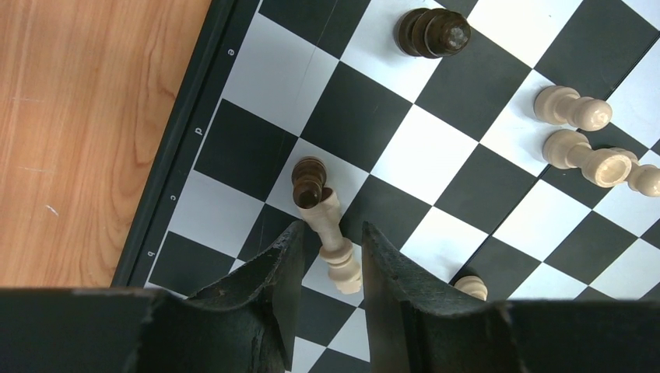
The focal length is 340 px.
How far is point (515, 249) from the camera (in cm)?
17.3
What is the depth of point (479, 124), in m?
0.14
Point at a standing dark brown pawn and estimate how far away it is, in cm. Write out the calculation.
Location: (309, 183)
Edge pixels: (293, 183), (324, 183)
Span in the image = 324 − 293 = 31 px
Real span ≈ 1.2 cm
Depth = focal length × real span / span in the image = 340 × 1.2 / 31 = 13.2 cm
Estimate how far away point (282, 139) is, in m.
0.14
